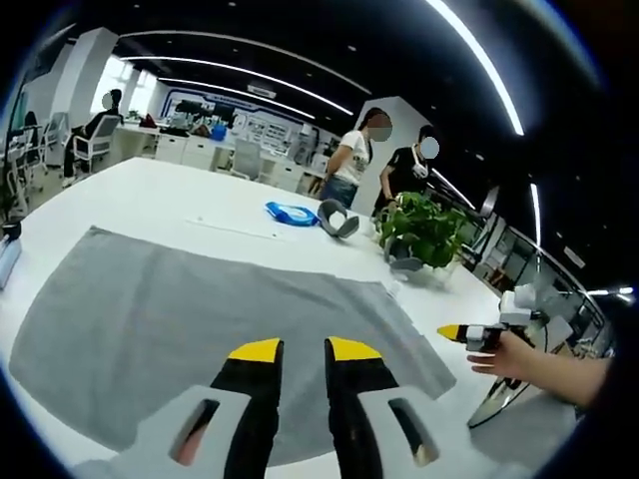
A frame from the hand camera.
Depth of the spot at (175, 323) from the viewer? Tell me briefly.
Its depth is about 21.3 centimetres.
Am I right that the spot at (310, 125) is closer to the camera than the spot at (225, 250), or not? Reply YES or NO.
NO
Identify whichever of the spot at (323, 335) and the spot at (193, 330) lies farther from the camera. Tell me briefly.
The more distant is the spot at (323, 335).
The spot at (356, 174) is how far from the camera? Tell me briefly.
Around 144.9 centimetres.
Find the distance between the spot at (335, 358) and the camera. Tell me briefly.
It's about 8.4 centimetres away.
